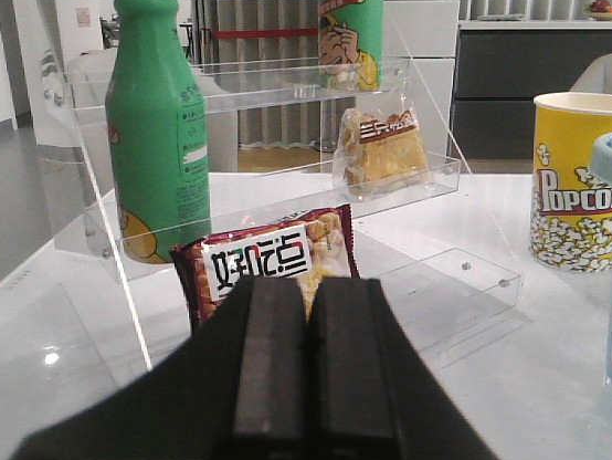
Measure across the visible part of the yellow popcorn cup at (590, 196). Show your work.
Actual size ~ 19.7 cm
Edge pixels: (584, 271), (599, 93)
Size in the image = sqrt((599 - 584)**2 + (271 - 93)**2) = 179 px
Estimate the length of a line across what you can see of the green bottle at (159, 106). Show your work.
Actual size ~ 6.5 cm
Edge pixels: (105, 109), (205, 104)
Size in the image = sqrt((205 - 105)**2 + (109 - 104)**2) = 100 px
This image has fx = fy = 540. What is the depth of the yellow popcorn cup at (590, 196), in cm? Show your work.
Distance from the camera = focal length * actual size / size in the image = 540 * 19.7 / 179 = 59.4 cm
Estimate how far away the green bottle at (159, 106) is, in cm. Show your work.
Distance from the camera = focal length * actual size / size in the image = 540 * 6.5 / 100 = 35.1 cm
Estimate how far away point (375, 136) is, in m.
0.481
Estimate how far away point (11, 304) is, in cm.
52.9
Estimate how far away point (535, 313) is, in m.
0.510
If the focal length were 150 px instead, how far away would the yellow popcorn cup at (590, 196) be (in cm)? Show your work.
Distance from the camera = focal length * actual size / size in the image = 150 * 19.7 / 179 = 16.5 cm
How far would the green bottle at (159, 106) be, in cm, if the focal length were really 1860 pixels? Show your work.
Distance from the camera = focal length * actual size / size in the image = 1860 * 6.5 / 100 = 120.9 cm
